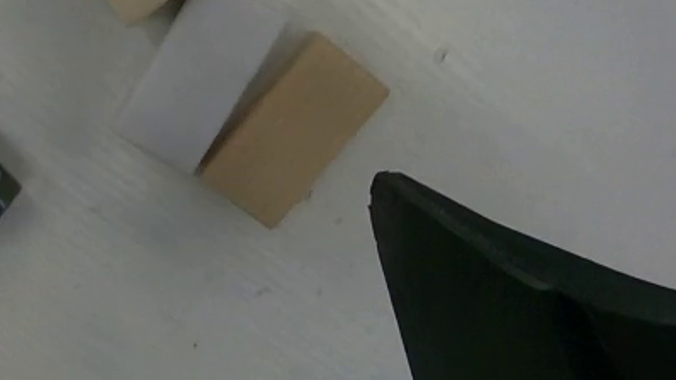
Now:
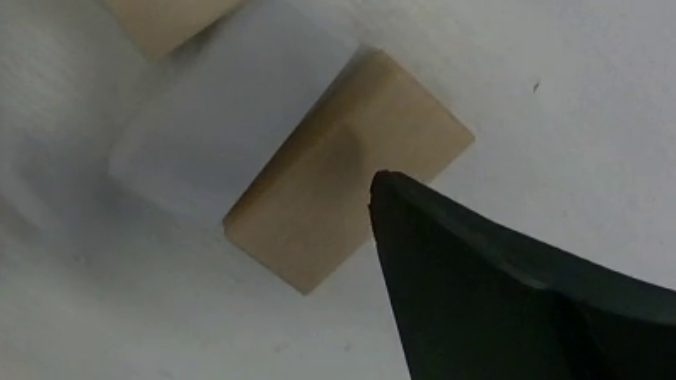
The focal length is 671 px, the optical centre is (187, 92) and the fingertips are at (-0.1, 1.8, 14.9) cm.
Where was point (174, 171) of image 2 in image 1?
[159, 126]
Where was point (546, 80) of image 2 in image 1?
[450, 50]
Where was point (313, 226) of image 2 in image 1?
[269, 169]
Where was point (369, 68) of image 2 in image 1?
[301, 39]
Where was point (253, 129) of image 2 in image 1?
[219, 95]
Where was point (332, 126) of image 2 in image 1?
[275, 85]
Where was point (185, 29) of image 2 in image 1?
[151, 0]
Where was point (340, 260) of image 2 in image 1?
[296, 197]
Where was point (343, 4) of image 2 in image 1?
out of view
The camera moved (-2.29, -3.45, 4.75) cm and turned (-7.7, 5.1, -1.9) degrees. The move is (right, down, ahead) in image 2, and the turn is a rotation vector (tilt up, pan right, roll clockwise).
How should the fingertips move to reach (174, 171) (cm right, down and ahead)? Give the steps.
Match in image 1: (159, 126)
Lens distortion: small
Corrected for the turn = (159, 126) rotated by (7.7, -5.1, 1.9) degrees = (99, 34)
Shift in y = 34 − 171 = -137 px
Pixels from centre = 34 − 92 = -58 px
Depth = (focal length × move down − pixels from centre × move ahead) / shift = (671 × (-3.45) − (-58) × 4.75) / (-137) = (-2314.95 − (-275.5)) / (-137) = -2039.45 / (-137) = 14.9 cm
Right of the camera = (x − centre x) × depth / focal length = (174 − 187) × 14.9 / 671 = -0.3 cm
Down from the camera = (y − centre y) × depth / focal length = (171 − 92) × 14.9 / 671 = 1.8 cm
From the fingertips = (right, down, depth) − fingertips = (-0.3, 1.8, 14.9) − (-0.1, 1.8, 14.9) = (-0.2, 0.0, 0.0) cm
Between the fingers? yes
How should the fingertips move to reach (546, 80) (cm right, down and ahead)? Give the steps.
Match in image 1: (450, 50)
Lens distortion: small
Corrected for the turn = (450, 50) rotated by (7.7, -5.1, 1.9) degrees = (390, -31)
Shift in x = 390 − 546 = -156 px
Pixels from centre = 390 − 187 = 203 px
Depth = (focal length × move right − pixels from centre × move ahead) / shift = (671 × (-2.29) − 203 × 4.75) / (-156) = (-1536.59 − 964.25) / (-156) = -2500.84 / (-156) = 16.0 cm
Right of the camera = (x − centre x) × depth / focal length = (546 − 187) × 16.0 / 671 = 8.6 cm
Down from the camera = (y − centre y) × depth / focal length = (80 − 92) × 16.0 / 671 = -0.3 cm
From the fingertips = (right, down, depth) − fingertips = (8.6, -0.3, 16.0) − (-0.1, 1.8, 14.9) = (8.7, -2.1, 1.1) cm
Between the fingers? no
